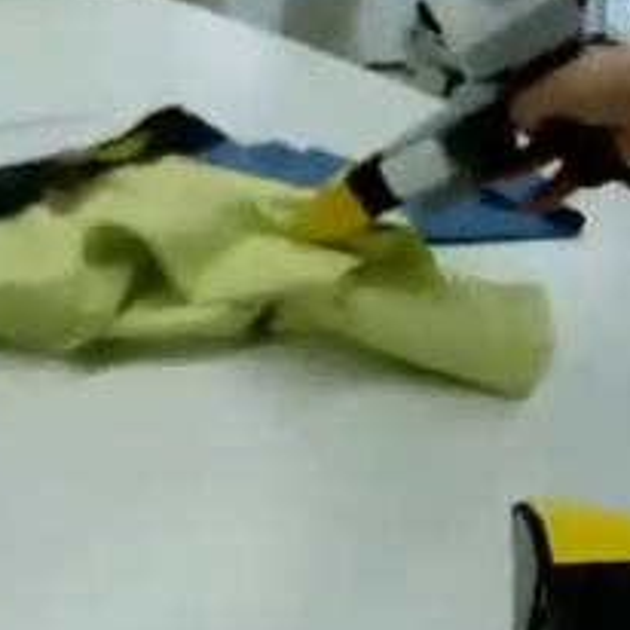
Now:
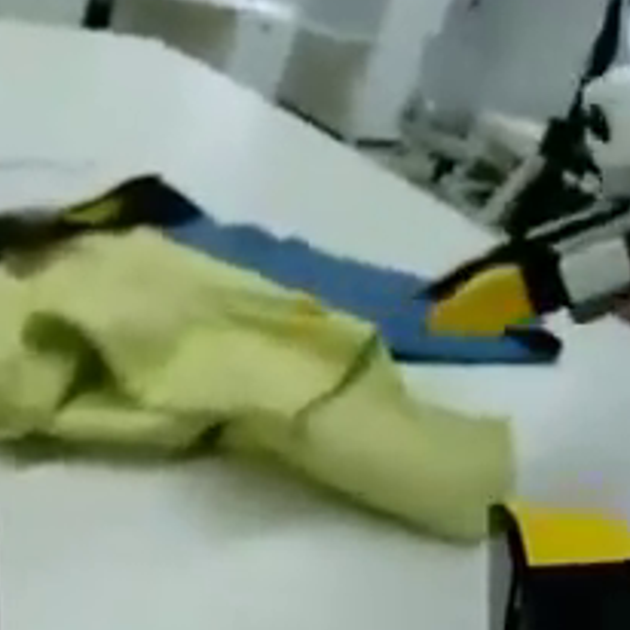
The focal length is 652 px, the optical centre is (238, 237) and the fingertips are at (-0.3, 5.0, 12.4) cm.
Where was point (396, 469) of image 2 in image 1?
[445, 337]
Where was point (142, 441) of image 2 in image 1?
[202, 334]
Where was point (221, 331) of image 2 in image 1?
[259, 233]
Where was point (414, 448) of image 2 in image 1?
[459, 317]
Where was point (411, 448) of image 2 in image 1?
[456, 317]
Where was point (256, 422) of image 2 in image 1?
[308, 305]
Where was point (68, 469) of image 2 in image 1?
[136, 368]
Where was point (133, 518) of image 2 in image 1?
[198, 407]
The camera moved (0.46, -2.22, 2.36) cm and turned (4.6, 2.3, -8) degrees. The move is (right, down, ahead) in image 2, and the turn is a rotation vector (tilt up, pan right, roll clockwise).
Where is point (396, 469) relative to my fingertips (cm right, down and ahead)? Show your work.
In image 1: (445, 337)
Lens distortion: too large to triangulate
Depth by eye ≈ 27.2 cm
Right of the camera ≈ 7.0 cm
Down from the camera ≈ 10.3 cm
From the fingertips = (right, down, depth) - fingertips = (7.0, 10.3, 27.2) - (-0.3, 5.0, 12.4) = (7.3, 5.3, 14.8) cm
Between the fingers? no
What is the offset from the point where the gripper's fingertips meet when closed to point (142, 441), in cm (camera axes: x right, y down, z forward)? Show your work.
In image 1: (202, 334)
Lens distortion: too large to triangulate
Depth by eye ≈ 26.0 cm
Right of the camera ≈ -4.0 cm
Down from the camera ≈ 8.5 cm
From the fingertips = (right, down, depth) - fingertips = (-4.0, 8.5, 26.0) - (-0.3, 5.0, 12.4) = (-3.7, 3.5, 13.6) cm
Between the fingers? no
